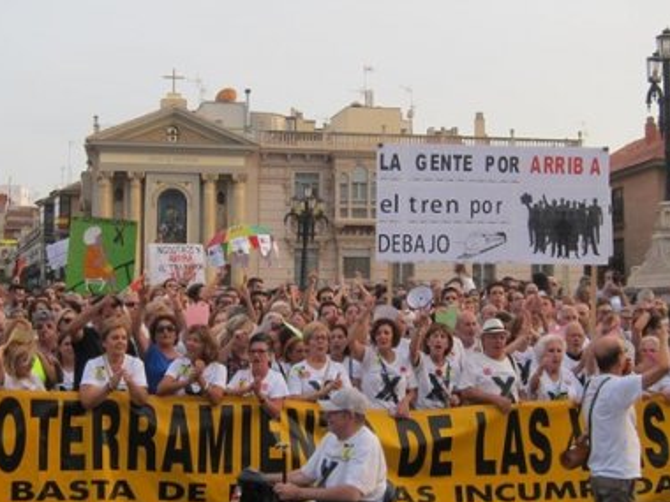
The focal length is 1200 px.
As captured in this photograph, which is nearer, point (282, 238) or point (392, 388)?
point (392, 388)

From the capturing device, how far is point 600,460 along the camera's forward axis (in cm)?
759

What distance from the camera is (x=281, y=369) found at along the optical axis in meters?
9.76

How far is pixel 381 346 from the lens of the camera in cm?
953

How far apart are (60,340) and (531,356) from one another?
4.04 meters

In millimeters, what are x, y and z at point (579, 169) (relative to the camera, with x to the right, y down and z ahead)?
(2718, -903, 13464)

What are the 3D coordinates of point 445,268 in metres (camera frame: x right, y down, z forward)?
(5.76, 0.92, 63.01)

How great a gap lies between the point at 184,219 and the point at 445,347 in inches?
2120

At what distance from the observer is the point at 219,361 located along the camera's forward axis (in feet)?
31.0

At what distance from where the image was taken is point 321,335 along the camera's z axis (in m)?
9.26

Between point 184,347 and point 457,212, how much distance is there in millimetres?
4695

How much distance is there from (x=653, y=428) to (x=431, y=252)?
12.9ft

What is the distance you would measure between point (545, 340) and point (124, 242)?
690 centimetres

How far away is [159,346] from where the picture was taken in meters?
9.43

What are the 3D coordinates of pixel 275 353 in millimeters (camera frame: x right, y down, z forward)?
(-493, 852, 10002)

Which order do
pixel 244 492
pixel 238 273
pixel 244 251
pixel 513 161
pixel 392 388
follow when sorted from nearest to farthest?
pixel 244 492, pixel 392 388, pixel 513 161, pixel 244 251, pixel 238 273

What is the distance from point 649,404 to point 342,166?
55.0 m

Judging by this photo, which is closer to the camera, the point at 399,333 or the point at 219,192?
the point at 399,333

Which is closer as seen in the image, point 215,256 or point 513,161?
point 513,161

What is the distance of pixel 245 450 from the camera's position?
30.0 ft

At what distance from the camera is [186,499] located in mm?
8995

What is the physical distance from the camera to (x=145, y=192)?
204 ft

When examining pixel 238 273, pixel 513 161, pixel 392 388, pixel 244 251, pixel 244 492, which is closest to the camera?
pixel 244 492
